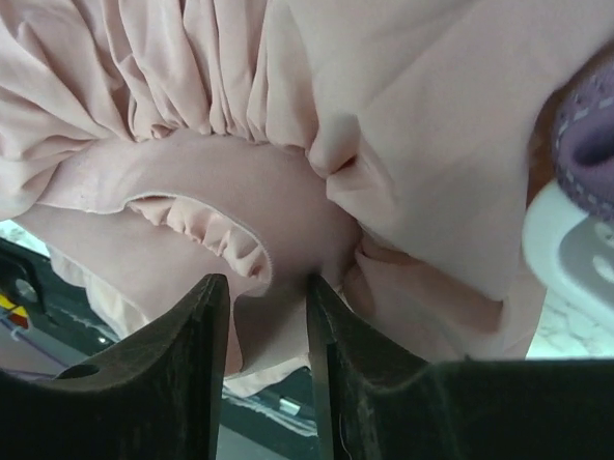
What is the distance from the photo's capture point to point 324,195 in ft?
0.48

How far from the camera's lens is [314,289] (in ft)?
0.41

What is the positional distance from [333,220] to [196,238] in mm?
74

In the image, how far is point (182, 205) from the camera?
0.19m

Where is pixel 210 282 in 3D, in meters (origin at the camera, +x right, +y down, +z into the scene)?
(-0.029, 0.015, 0.132)

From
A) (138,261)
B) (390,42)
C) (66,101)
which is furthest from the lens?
(138,261)

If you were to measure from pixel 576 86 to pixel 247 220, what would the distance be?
0.298 ft

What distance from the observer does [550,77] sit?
99 mm

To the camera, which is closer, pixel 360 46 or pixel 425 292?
pixel 360 46

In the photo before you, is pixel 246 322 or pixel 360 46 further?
pixel 246 322

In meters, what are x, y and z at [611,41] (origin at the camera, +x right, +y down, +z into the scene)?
(0.062, -0.038, 0.094)

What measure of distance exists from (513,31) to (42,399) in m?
0.11

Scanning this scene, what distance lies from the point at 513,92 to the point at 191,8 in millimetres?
98

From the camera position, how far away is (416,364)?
7.7 centimetres

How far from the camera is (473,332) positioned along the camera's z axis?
138 mm

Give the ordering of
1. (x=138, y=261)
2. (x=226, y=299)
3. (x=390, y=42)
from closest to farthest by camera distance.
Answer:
(x=390, y=42) → (x=226, y=299) → (x=138, y=261)

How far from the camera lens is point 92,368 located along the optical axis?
7.3cm

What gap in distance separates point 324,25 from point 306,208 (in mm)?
55

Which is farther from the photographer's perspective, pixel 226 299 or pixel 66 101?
pixel 66 101

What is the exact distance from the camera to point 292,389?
0.34 m

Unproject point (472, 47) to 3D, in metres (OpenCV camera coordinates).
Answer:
(0.037, -0.041, 0.103)

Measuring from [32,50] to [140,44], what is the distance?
0.05m

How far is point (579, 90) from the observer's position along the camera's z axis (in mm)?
90
